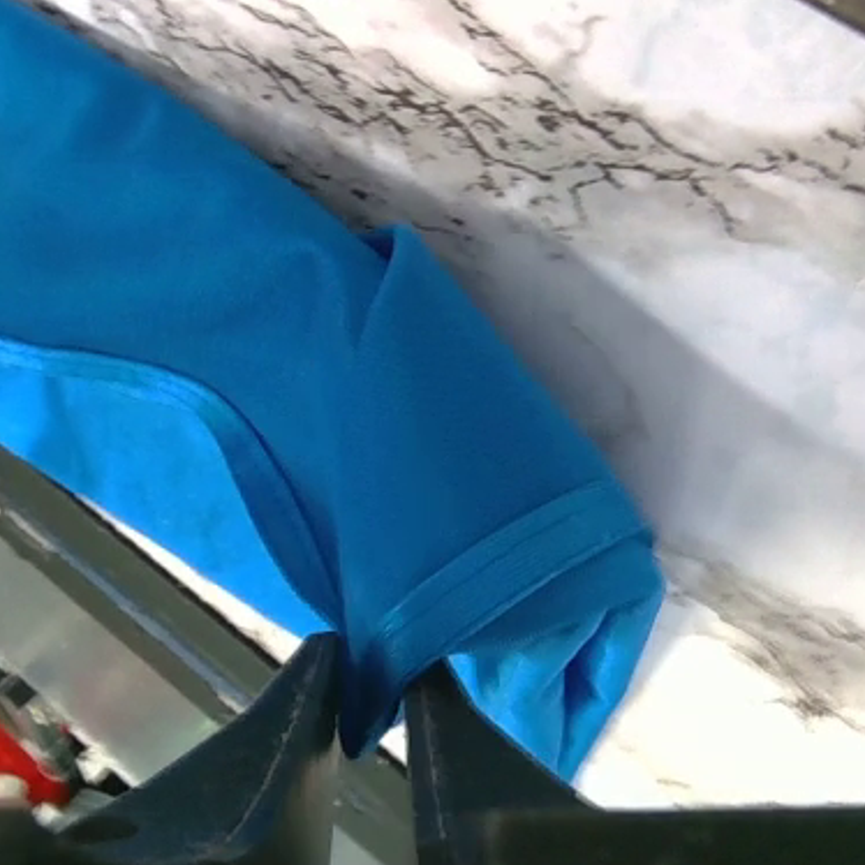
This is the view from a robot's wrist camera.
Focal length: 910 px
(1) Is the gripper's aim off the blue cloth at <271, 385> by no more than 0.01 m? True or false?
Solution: False
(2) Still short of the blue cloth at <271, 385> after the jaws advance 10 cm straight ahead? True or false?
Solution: False
